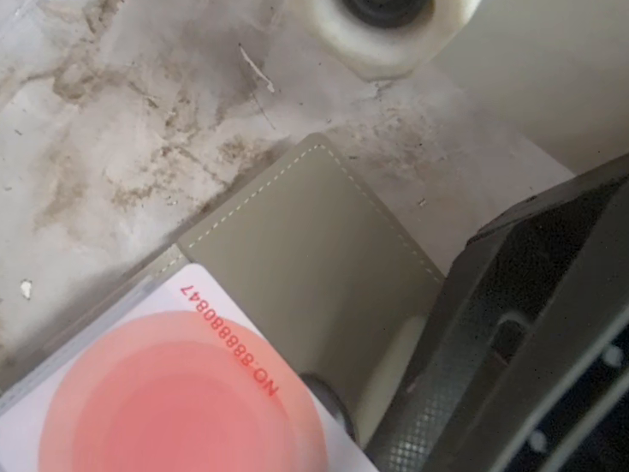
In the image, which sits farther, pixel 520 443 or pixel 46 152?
pixel 46 152

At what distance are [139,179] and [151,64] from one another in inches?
1.64

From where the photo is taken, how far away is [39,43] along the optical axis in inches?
6.11

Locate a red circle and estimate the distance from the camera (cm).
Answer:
[186,469], 9.9 cm

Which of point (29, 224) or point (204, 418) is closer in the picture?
point (204, 418)

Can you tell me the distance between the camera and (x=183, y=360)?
0.108 metres

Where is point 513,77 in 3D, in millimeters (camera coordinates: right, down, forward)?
(37, -28, 139)

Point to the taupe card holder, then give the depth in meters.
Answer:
(301, 218), 0.176 meters

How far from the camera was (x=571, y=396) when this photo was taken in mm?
99

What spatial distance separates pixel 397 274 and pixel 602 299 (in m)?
0.087

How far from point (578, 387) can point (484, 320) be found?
0.037 meters

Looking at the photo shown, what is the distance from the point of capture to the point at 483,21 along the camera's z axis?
13.1 cm

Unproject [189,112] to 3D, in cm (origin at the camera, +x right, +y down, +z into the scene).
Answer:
(-3.8, -3.4, 17.3)

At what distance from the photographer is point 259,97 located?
0.194m

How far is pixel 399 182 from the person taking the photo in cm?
21.0

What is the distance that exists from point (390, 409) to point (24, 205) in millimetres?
93

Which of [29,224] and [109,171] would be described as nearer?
[29,224]

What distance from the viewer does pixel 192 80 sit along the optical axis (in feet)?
0.595

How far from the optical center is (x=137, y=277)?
0.135 meters
